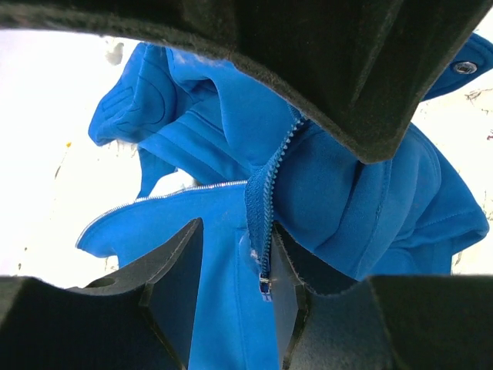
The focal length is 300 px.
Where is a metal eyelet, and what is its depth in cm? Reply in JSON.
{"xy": [463, 67], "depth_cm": 16.4}
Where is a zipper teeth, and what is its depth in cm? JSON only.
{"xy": [190, 189], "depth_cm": 32.5}
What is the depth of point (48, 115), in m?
0.566
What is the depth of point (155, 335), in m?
0.072
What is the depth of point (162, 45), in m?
0.057
